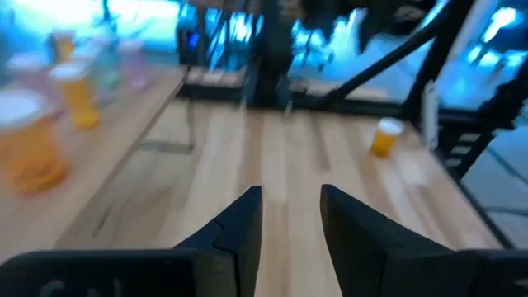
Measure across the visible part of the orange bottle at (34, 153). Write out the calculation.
True size: about 7.7 cm
Edge pixels: (34, 92), (34, 193)
Size in the image = 193 - 92 = 101 px
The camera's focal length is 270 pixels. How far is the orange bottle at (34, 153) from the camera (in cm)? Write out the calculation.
Depth = focal length * true size / size in the image = 270 * 7.7 / 101 = 20.6 cm
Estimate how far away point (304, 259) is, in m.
0.345
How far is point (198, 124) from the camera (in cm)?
56.3
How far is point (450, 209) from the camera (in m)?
0.447
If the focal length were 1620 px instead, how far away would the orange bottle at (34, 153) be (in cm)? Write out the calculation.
Depth = focal length * true size / size in the image = 1620 * 7.7 / 101 = 123.5 cm
